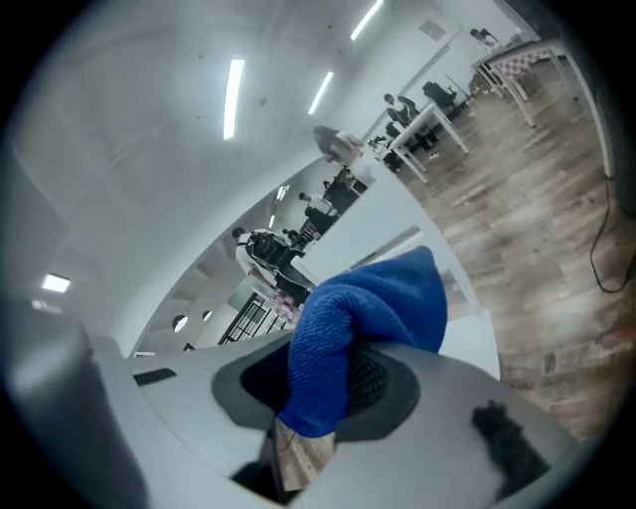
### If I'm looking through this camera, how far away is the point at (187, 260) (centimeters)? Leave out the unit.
204.5

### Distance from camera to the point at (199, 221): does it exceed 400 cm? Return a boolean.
False

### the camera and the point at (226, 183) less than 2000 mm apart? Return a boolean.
False

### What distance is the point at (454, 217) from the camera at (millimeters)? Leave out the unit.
1048

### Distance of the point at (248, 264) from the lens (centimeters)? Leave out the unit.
147.9

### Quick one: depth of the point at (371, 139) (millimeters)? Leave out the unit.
3759

